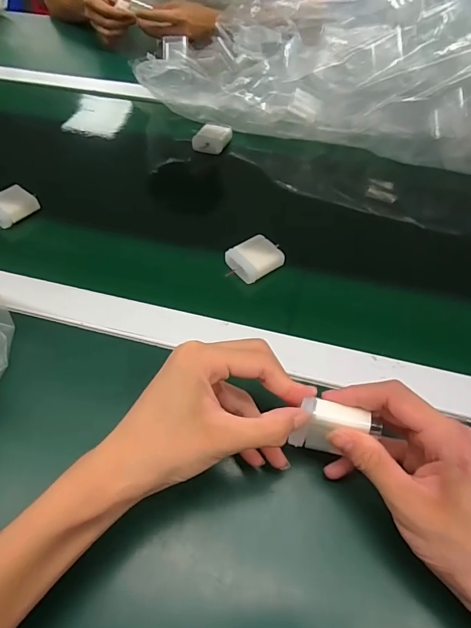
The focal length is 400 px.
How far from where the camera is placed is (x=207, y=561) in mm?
267

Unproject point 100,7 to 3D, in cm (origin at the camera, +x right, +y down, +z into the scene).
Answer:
(-24.1, -54.6, 71.9)

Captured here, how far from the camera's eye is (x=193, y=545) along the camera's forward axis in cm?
27.0

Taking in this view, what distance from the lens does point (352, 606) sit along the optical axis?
257 mm

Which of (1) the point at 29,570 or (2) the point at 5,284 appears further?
(2) the point at 5,284

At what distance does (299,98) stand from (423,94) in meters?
0.163

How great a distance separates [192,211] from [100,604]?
0.995 meters

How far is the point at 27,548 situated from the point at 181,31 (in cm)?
80.6

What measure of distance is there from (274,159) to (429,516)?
522mm

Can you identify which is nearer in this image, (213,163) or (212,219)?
(213,163)

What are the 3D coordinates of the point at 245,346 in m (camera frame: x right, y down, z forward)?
(0.007, 0.022, 0.268)

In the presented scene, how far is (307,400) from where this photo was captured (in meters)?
0.266

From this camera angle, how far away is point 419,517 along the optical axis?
0.226 metres

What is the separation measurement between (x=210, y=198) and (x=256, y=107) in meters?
0.530

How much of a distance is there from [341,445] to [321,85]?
51.4 cm

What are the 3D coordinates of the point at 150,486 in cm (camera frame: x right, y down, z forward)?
(-4.8, 9.7, 22.9)

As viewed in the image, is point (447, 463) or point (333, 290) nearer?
point (447, 463)

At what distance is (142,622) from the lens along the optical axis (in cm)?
24.3

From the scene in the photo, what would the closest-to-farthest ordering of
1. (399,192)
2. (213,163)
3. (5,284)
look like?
1. (5,284)
2. (399,192)
3. (213,163)

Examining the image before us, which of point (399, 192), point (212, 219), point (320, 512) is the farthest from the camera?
point (212, 219)

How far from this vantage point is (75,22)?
0.876m

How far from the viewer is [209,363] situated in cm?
24.5

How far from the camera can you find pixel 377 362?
35.0 centimetres
